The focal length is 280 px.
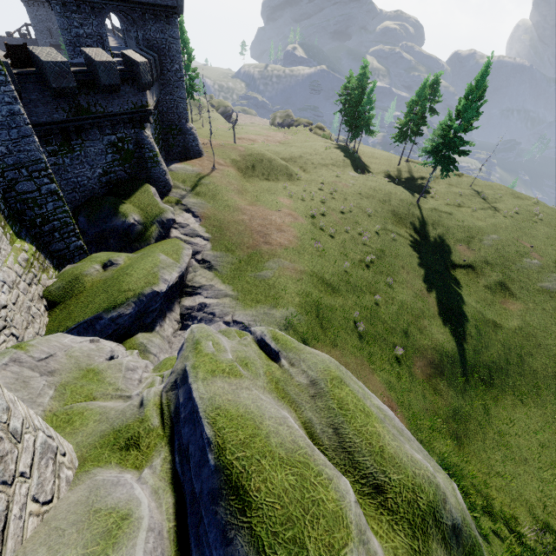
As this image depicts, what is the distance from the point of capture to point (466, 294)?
1067 inches

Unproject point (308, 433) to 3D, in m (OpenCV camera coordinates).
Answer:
(0.46, 2.30, 4.10)

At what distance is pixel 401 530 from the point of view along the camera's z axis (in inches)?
112

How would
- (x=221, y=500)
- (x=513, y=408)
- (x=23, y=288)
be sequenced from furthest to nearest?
(x=513, y=408)
(x=23, y=288)
(x=221, y=500)

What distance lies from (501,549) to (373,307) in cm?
1383

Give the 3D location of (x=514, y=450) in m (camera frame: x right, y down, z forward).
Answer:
(15.50, 11.29, 18.20)

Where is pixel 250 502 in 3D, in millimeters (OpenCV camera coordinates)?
(-238, 1956, 2422)

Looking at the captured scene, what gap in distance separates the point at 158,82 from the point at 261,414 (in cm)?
3428

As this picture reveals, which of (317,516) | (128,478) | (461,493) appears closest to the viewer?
(317,516)

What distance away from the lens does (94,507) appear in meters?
3.21

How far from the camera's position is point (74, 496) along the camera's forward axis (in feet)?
11.8

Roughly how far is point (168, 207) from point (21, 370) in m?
18.8

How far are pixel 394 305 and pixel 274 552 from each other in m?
22.3

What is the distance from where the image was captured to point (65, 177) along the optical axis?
20.0 metres

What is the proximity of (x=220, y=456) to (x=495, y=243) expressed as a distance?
130ft

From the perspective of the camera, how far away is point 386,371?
17828 mm

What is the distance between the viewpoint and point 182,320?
18047 mm

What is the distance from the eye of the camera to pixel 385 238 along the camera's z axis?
29.5 meters

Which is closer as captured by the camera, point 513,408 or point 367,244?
point 513,408

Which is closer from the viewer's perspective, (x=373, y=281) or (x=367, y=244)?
(x=373, y=281)

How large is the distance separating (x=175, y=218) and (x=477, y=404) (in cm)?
2724

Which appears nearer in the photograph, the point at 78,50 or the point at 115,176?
the point at 115,176

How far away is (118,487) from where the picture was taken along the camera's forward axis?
3547mm
